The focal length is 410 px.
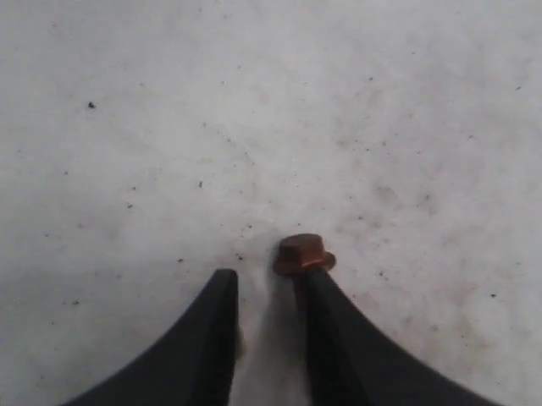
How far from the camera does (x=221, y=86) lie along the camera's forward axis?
13.6cm

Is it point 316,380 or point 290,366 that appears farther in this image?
point 290,366

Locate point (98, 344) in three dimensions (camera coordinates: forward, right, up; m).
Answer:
(0.123, -0.051, -0.047)

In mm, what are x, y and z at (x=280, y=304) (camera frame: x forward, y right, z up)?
(140, 3, -41)

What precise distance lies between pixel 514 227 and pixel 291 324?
0.100 m

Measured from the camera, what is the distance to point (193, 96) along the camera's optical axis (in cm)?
13.3

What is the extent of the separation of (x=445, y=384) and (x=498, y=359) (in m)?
0.124

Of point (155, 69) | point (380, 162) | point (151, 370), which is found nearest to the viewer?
point (151, 370)

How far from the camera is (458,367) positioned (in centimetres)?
16.0

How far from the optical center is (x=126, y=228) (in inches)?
4.96

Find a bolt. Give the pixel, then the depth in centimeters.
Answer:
[304, 252], 12.7 centimeters

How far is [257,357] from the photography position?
137 millimetres

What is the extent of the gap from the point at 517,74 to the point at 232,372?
0.158 meters

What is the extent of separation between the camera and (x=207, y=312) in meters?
0.089

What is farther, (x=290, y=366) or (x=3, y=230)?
(x=290, y=366)

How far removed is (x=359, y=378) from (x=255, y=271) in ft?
0.241

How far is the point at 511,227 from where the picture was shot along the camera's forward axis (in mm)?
168

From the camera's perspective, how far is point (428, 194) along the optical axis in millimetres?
157
